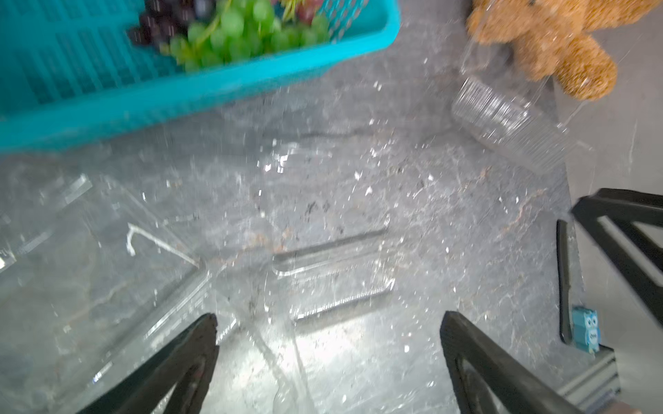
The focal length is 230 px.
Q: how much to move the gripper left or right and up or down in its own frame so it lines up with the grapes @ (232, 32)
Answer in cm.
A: 8.6 cm left / 11.8 cm up
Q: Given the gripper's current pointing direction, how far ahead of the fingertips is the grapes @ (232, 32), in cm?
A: roughly 18.2 cm
